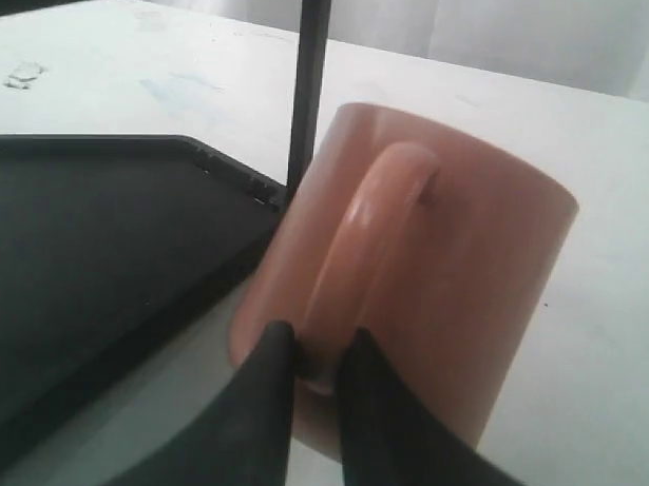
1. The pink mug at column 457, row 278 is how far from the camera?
Roughly 118 mm.
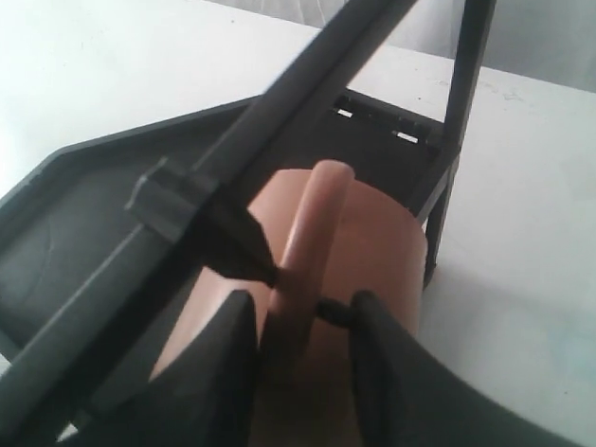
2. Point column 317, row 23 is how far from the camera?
Roughly 688 mm.
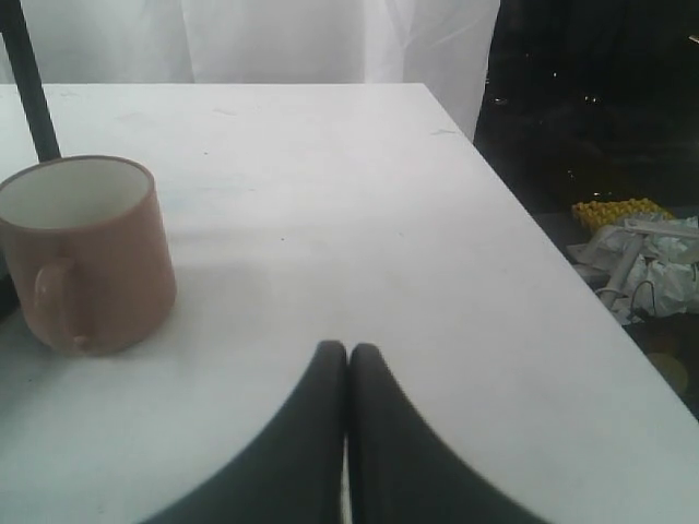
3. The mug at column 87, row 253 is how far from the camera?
Roughly 284 mm.
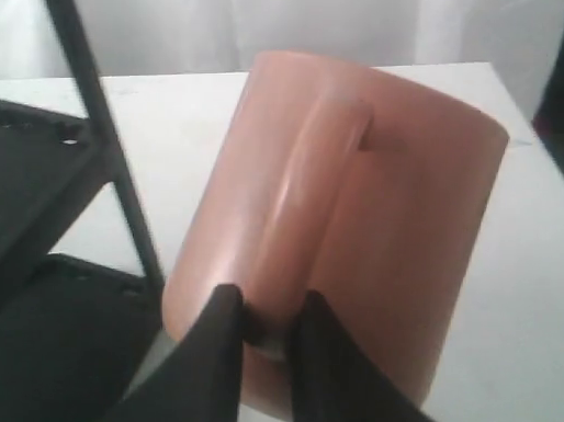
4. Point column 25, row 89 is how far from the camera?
Roughly 700 mm.
